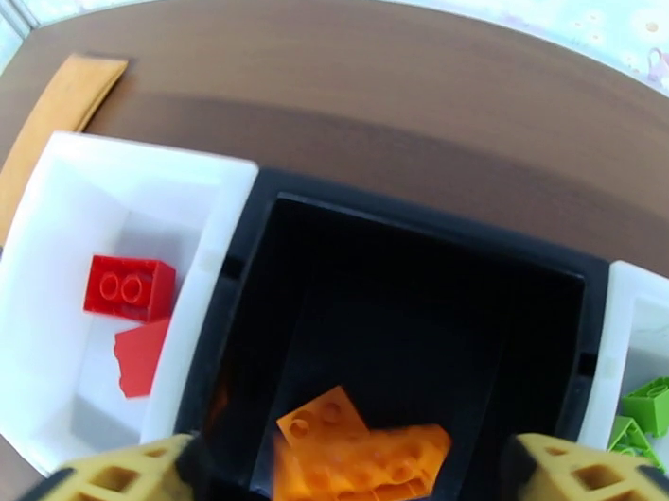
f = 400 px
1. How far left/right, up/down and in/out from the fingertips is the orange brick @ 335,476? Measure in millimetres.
Estimate: 13 mm to the left, 47 mm down and 25 mm forward.
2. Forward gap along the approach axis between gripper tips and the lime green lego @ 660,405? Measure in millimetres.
31 mm forward.
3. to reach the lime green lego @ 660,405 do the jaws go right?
Yes
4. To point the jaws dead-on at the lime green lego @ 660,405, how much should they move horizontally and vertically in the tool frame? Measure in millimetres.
To center the lime green lego @ 660,405 on the tool axis, the gripper moves 136 mm to the right and 35 mm down.
